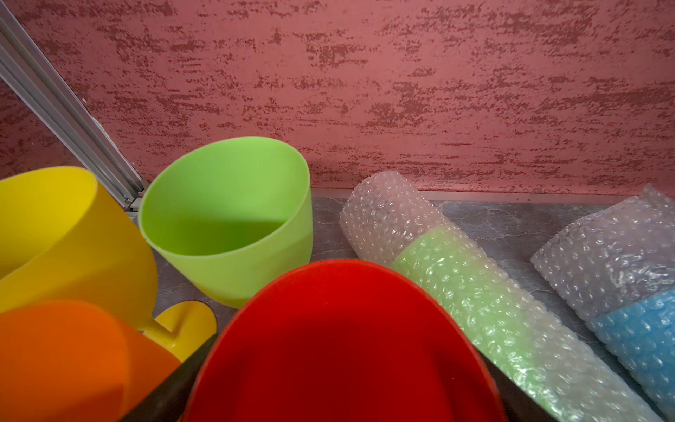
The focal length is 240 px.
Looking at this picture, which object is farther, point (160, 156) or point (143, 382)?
point (160, 156)

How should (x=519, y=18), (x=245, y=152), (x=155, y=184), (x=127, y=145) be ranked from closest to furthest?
(x=155, y=184) → (x=245, y=152) → (x=519, y=18) → (x=127, y=145)

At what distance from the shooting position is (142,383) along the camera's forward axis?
72 millimetres

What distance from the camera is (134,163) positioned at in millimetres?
386

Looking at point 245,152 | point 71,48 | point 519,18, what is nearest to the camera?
point 245,152

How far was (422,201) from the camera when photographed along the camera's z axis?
0.697ft

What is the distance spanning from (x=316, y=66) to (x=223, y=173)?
0.552ft

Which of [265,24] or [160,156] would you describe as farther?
[160,156]

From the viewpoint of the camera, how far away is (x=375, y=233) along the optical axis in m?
0.207

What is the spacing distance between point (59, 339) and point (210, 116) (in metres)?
0.281

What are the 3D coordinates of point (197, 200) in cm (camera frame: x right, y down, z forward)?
(-8.5, -0.5, 14.6)

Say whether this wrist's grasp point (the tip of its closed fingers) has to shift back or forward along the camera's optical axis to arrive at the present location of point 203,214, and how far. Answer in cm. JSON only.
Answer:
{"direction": "forward", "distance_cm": 5.7}

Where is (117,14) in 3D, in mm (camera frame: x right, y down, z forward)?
(-221, -186, 240)

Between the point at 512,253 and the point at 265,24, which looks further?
the point at 512,253

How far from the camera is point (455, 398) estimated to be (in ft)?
0.260

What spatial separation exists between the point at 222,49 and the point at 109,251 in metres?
0.221

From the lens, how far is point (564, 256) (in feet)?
0.688

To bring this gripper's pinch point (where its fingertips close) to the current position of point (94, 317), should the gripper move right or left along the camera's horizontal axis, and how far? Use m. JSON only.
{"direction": "left", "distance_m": 0.086}

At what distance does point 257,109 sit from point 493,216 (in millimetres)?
330

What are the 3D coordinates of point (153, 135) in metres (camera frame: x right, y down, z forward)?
(-0.263, -0.100, 0.343)

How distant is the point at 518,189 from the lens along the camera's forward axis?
35.5cm

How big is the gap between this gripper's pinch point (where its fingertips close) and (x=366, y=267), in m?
0.032

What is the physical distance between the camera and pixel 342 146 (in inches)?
12.79

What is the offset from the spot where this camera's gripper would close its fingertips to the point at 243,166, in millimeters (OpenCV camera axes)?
(-60, -77, 59)

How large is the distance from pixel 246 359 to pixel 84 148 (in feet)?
1.380

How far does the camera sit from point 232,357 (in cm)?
8.2

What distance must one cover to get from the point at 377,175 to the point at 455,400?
6.95 inches
